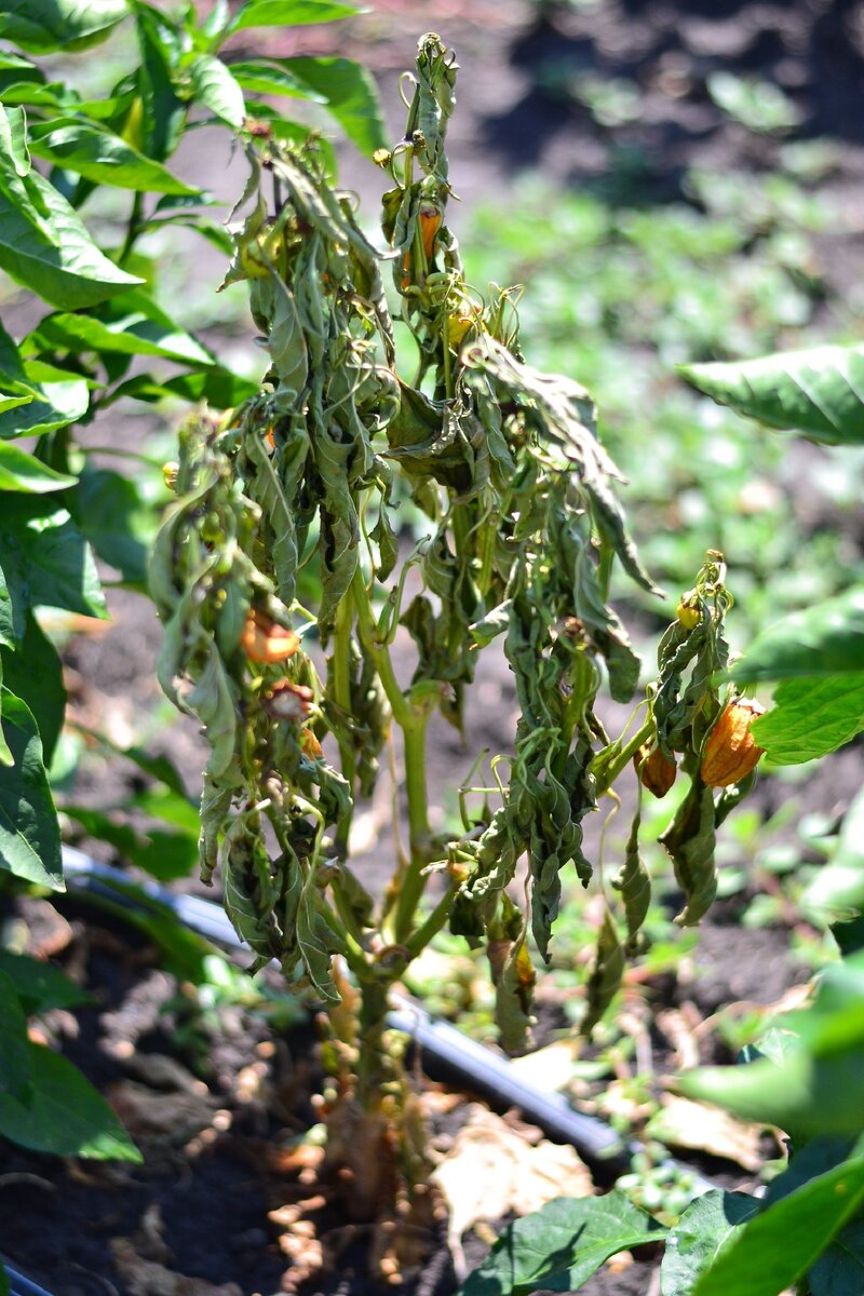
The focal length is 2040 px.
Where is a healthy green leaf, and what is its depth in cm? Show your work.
Position in the image: (119, 333)
Opposite edges: (37, 328), (207, 351)
Size in the image = √((207 - 37)² + (351 - 328)²) = 172 px
True size ≈ 7.4 cm
Depth = focal length × true size / size in the image = 2040 × 7.4 / 172 = 87.8 cm
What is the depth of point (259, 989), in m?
1.052
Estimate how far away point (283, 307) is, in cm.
71.1
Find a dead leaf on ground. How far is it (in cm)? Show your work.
Position in the image: (501, 1174)
Opposite edges: (440, 1188), (578, 1158)
Size in the image = √((578 - 440)² + (1188 - 1158)²) = 141 px
True size ≈ 6.7 cm
Depth = focal length × true size / size in the image = 2040 × 6.7 / 141 = 96.9 cm
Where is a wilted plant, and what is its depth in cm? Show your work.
Position in the image: (469, 597)
Opposite edges: (415, 1197), (423, 44)
Size in the image = √((423 - 415)² + (1197 - 44)²) = 1153 px
True size ≈ 43.0 cm
Depth = focal length × true size / size in the image = 2040 × 43.0 / 1153 = 76.1 cm
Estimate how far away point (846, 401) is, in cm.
65.3
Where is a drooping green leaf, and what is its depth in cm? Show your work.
Position in the image: (102, 156)
Opposite edges: (31, 129), (196, 193)
Size in the image = √((196 - 31)² + (193 - 129)²) = 177 px
True size ≈ 7.2 cm
Depth = focal length × true size / size in the image = 2040 × 7.2 / 177 = 83.0 cm
